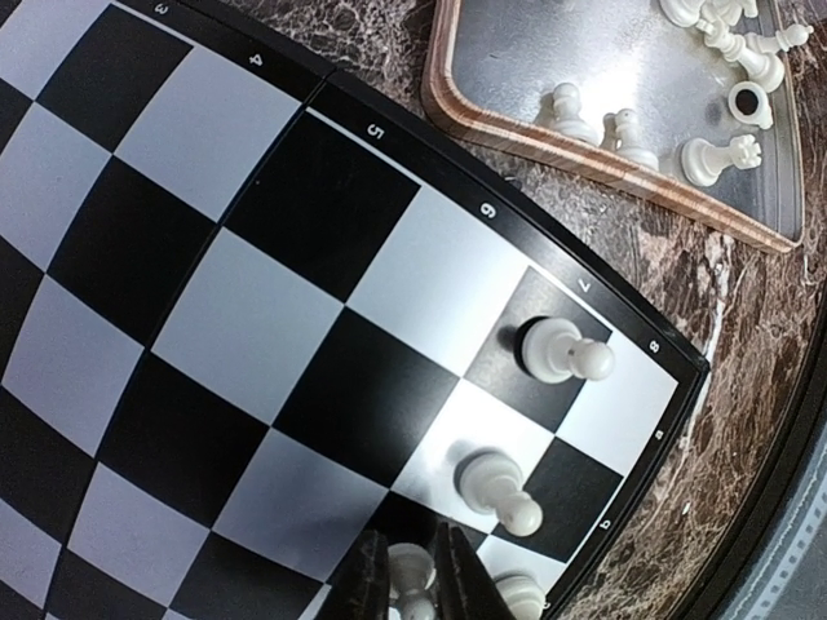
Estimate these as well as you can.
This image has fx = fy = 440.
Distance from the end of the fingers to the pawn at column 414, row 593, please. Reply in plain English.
Right now, the pawn at column 414, row 593 is 1.3 cm from the gripper tips.
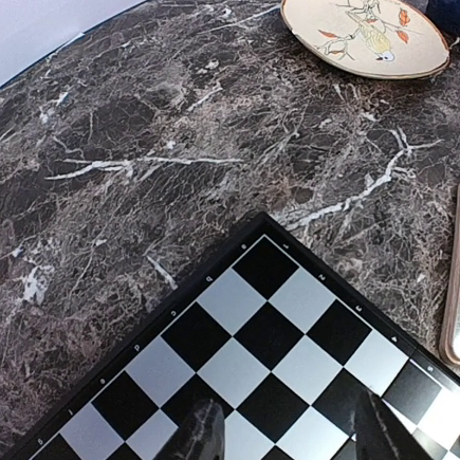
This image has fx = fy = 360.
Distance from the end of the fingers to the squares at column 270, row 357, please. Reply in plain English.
Right now, the squares at column 270, row 357 is 11.9 cm from the gripper tips.
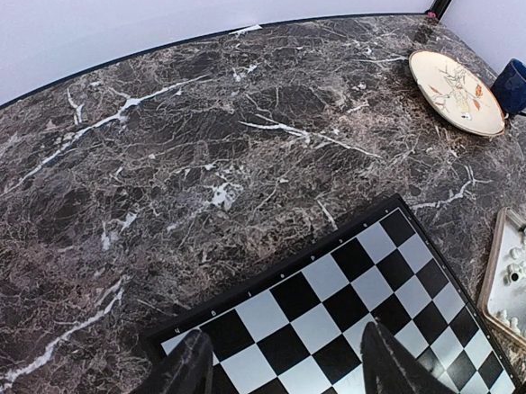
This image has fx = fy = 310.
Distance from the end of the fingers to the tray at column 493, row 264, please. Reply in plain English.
Right now, the tray at column 493, row 264 is 32.7 cm from the gripper tips.
